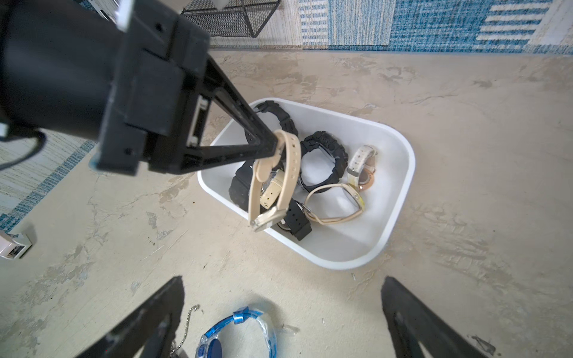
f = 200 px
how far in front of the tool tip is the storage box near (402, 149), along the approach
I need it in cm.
14.8 cm.
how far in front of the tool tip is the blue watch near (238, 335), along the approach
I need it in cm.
6.4 cm.
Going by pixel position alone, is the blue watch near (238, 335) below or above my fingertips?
Below.
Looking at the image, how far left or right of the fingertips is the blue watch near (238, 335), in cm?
5.1 cm to the left.
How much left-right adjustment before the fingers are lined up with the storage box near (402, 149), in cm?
12.9 cm to the right.
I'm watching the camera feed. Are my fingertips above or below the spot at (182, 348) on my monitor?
Above.
